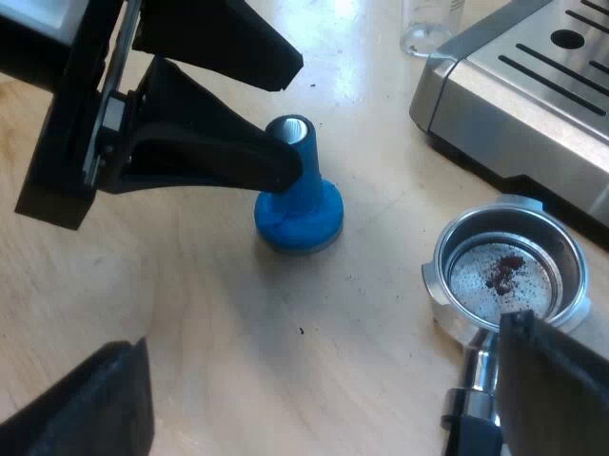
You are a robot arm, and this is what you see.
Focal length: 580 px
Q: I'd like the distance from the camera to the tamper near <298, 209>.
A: Roughly 0.307 m from the viewpoint.
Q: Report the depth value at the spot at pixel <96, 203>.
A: It's about 0.351 m away.
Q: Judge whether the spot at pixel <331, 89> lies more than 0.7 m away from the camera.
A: No.
